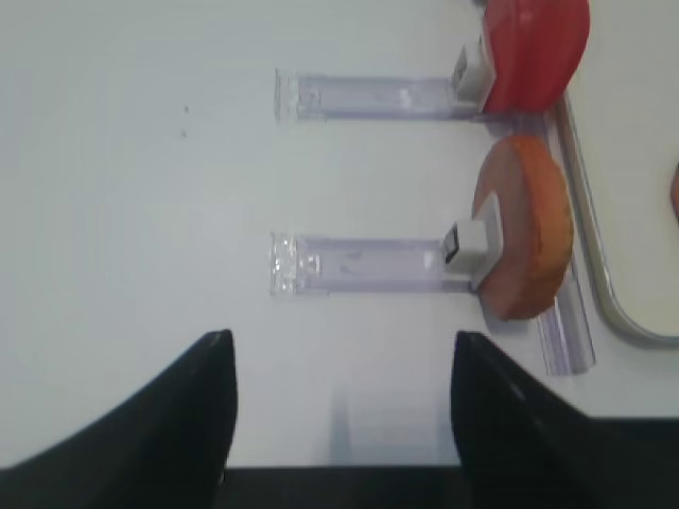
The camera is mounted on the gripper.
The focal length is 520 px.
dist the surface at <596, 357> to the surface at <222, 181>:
26 cm
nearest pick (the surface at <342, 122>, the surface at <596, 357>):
the surface at <596, 357>
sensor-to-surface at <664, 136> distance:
38 cm
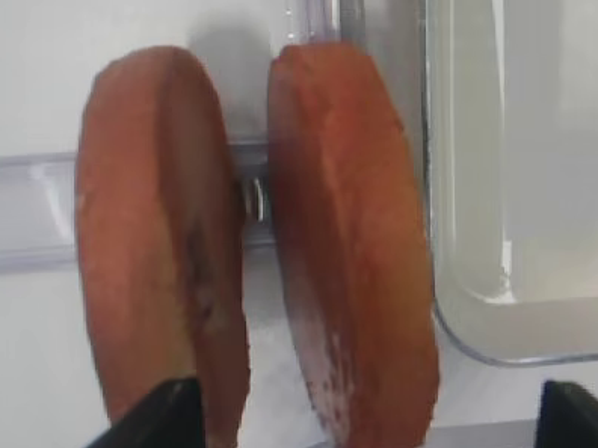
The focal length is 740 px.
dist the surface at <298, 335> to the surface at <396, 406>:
7 cm
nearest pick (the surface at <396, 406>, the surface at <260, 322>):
the surface at <396, 406>
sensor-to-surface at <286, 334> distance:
24 cm
